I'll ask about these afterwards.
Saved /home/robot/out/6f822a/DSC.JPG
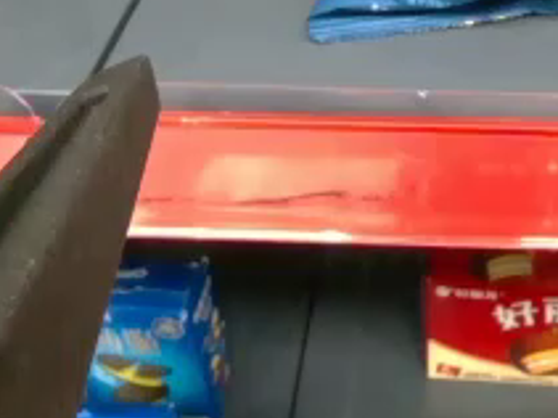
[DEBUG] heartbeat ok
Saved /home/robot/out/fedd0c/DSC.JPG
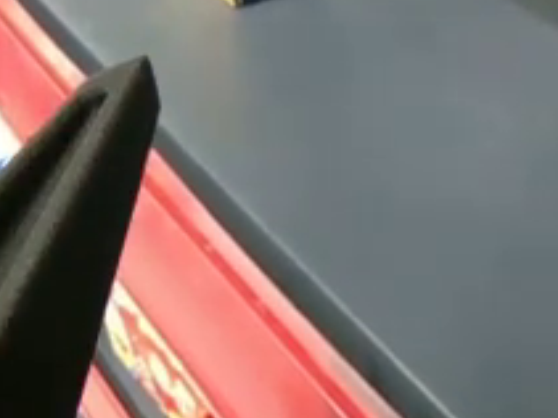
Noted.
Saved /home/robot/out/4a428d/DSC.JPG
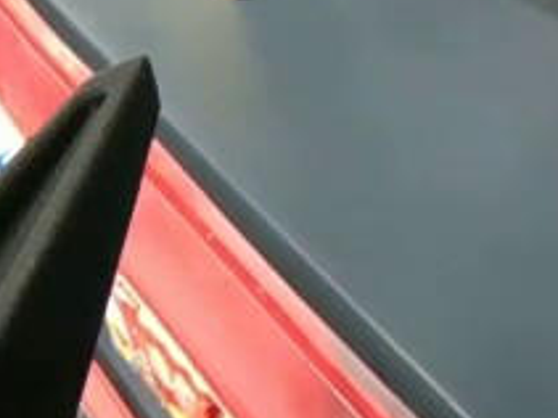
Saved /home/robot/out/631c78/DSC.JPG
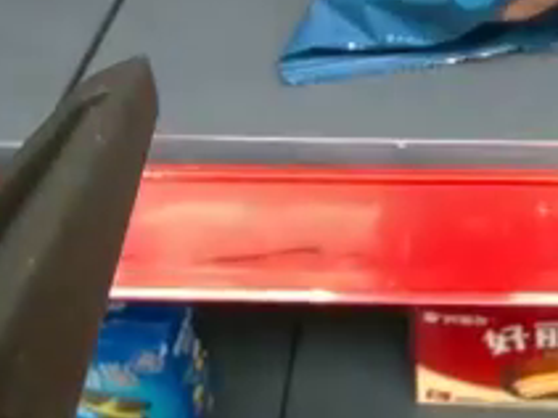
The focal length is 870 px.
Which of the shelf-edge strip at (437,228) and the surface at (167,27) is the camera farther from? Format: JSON {"estimate": "surface at (167,27)"}
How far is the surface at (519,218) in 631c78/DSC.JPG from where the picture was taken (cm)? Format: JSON {"estimate_cm": 24.5}
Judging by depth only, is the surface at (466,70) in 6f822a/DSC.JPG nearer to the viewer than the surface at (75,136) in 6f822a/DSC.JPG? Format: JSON {"estimate": false}
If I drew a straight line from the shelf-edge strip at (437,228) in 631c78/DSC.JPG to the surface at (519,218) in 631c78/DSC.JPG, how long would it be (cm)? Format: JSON {"estimate_cm": 2.4}
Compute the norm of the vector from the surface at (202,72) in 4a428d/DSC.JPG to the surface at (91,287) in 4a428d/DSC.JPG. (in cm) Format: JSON {"estimate_cm": 19.5}
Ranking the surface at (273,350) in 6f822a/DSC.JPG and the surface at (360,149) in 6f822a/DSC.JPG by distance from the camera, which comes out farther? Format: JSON {"estimate": "surface at (273,350) in 6f822a/DSC.JPG"}
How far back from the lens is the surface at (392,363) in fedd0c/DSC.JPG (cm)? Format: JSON {"estimate_cm": 20.6}
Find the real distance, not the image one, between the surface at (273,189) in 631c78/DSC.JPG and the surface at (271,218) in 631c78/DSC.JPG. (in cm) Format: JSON {"estimate_cm": 0.9}
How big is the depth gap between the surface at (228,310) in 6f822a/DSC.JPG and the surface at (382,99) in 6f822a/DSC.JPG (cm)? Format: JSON {"estimate_cm": 45.1}
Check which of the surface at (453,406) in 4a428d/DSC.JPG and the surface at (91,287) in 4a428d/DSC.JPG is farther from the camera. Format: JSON {"estimate": "surface at (453,406) in 4a428d/DSC.JPG"}
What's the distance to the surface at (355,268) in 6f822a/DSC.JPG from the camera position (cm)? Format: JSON {"estimate_cm": 72.3}
